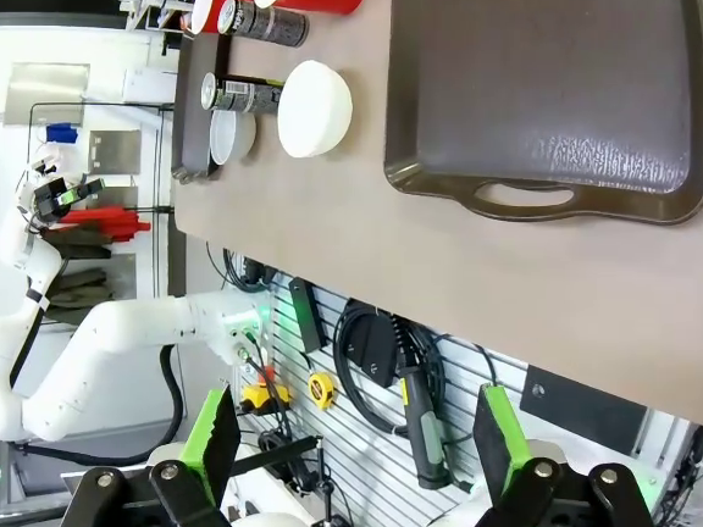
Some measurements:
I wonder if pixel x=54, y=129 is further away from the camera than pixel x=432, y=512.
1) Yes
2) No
1
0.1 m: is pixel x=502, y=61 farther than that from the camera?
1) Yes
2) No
1
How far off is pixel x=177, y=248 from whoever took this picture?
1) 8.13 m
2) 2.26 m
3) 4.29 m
3
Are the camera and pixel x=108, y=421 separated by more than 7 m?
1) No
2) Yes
1
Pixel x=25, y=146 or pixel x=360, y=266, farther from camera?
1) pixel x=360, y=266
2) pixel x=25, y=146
2
